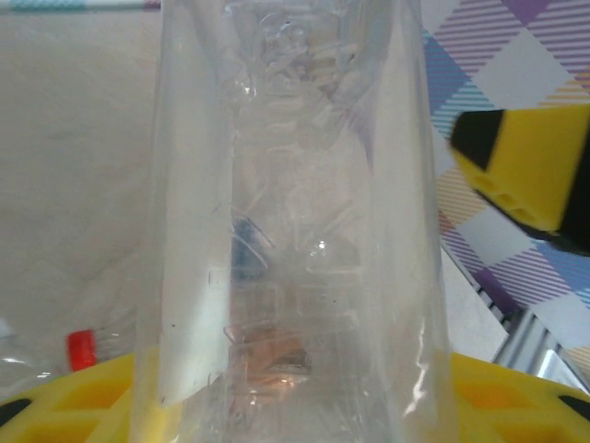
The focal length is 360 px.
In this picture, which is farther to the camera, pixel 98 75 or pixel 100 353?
pixel 98 75

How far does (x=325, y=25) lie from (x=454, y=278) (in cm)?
52.6

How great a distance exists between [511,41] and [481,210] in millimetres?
252

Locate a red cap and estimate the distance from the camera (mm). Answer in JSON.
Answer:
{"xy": [81, 349], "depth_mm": 270}

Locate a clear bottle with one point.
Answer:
[295, 231]

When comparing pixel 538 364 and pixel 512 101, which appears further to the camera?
pixel 538 364

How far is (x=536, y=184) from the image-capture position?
15.6 cm

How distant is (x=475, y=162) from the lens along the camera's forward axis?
15.7cm

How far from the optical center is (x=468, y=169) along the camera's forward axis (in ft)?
0.534

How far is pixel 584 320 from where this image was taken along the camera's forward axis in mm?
555

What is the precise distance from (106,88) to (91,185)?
0.466 ft

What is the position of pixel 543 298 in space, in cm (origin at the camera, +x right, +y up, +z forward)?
(41.4, -12.4, 58.4)

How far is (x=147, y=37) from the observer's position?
1.669 ft

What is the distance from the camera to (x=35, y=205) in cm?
34.4

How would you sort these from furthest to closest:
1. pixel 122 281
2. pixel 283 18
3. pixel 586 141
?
pixel 122 281 → pixel 586 141 → pixel 283 18

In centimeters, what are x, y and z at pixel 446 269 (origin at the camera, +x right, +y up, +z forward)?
(24.4, -7.3, 56.0)

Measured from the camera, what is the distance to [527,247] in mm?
570

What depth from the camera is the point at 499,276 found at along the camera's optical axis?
621mm

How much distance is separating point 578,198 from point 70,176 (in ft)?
1.360
